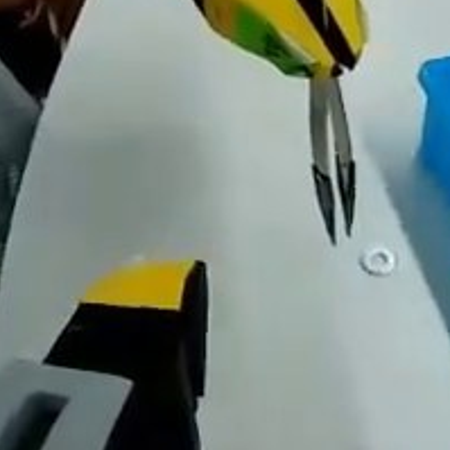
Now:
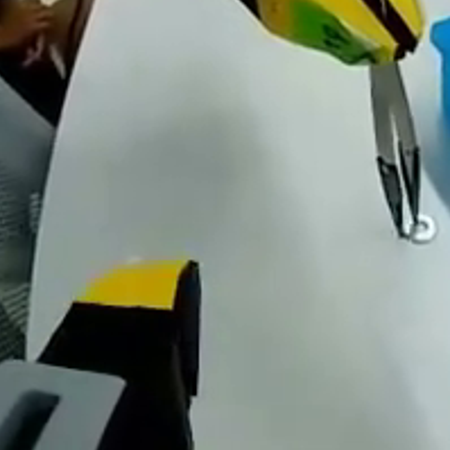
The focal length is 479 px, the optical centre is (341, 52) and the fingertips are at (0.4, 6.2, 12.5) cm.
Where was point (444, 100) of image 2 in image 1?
[422, 141]
